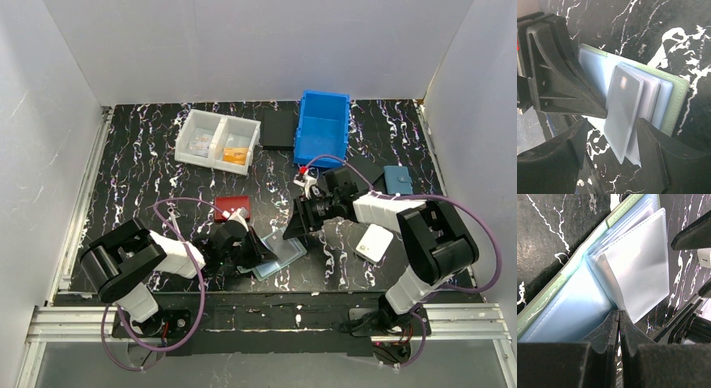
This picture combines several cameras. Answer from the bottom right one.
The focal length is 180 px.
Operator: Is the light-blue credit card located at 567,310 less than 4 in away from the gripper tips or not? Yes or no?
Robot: yes
